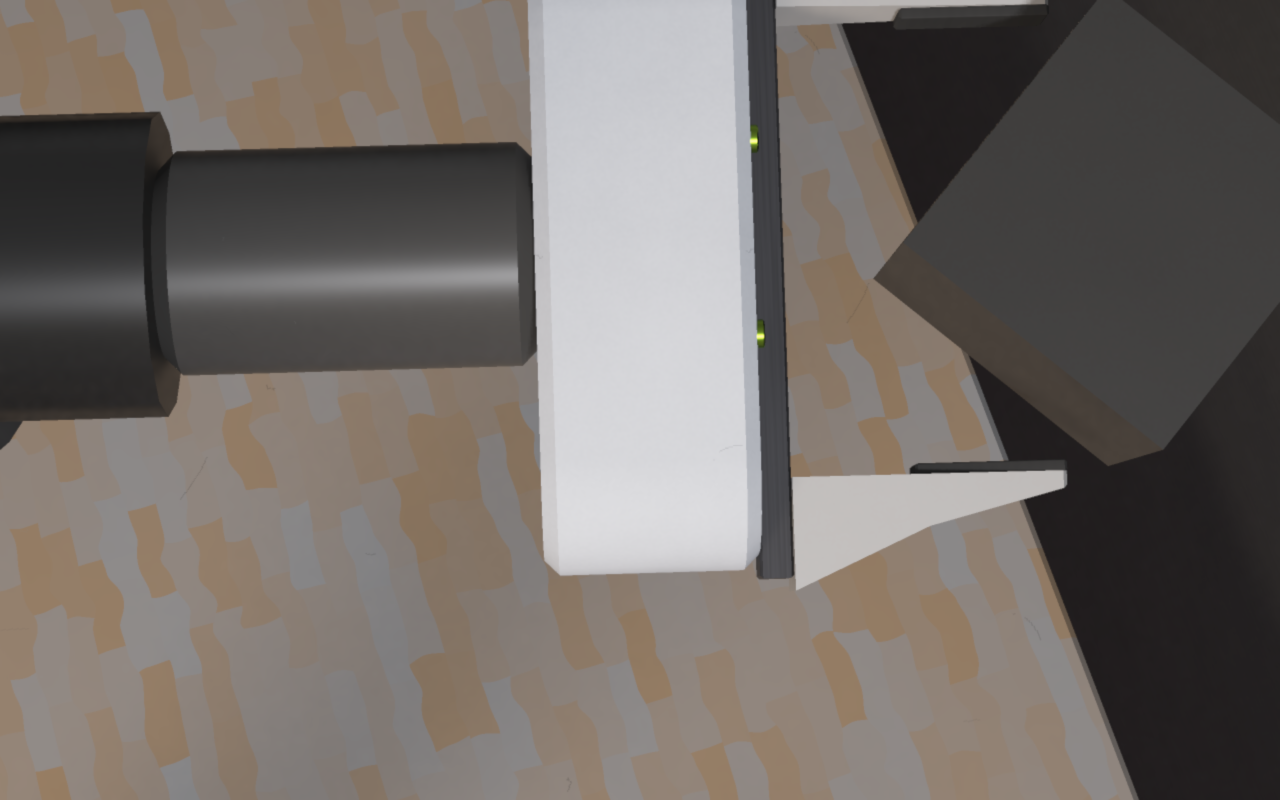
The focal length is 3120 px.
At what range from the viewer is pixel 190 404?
3.117 ft

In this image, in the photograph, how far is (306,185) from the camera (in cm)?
54.1

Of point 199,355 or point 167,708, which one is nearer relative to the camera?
point 199,355

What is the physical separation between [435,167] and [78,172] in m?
0.061

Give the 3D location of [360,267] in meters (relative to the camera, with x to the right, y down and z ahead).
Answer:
(-0.048, -0.023, 0.537)

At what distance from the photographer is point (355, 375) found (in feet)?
3.133

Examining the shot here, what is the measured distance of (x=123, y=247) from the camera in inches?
20.85

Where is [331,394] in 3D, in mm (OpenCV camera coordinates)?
(-94, -2, 952)

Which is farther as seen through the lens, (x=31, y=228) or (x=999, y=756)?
(x=999, y=756)

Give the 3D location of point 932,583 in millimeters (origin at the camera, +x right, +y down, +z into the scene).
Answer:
(87, 54, 927)

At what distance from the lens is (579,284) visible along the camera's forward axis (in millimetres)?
534

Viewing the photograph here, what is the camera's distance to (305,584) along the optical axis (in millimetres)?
925

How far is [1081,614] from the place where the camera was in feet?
4.078

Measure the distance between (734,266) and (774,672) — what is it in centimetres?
39.4

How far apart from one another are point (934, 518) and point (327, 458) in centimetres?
42.0

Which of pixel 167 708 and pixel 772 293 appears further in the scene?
pixel 167 708

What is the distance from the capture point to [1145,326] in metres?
0.530

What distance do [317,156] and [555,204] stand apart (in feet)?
0.147

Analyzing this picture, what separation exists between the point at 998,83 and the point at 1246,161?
63.3 cm

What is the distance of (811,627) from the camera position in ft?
3.020

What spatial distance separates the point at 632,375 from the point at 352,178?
60 mm
